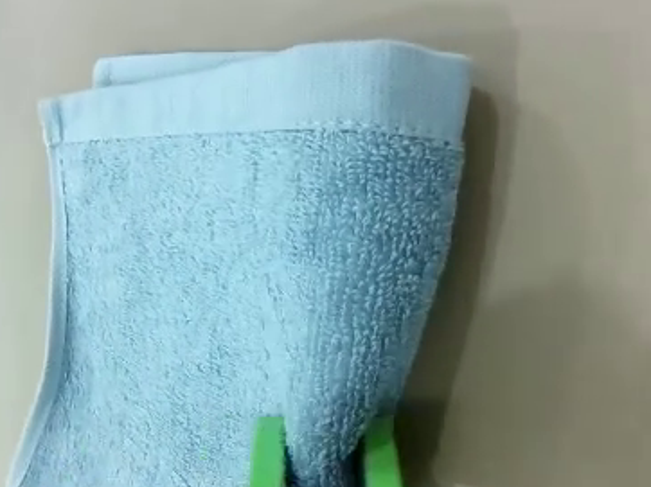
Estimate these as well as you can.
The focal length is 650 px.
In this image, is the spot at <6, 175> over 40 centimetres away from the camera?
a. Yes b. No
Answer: b.
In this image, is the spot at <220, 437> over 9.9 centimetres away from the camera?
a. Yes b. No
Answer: a.
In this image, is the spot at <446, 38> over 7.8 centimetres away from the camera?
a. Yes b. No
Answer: a.
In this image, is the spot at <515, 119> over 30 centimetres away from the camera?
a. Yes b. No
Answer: b.
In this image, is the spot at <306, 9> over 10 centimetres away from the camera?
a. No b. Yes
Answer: b.
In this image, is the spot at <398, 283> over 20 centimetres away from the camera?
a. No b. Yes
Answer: a.
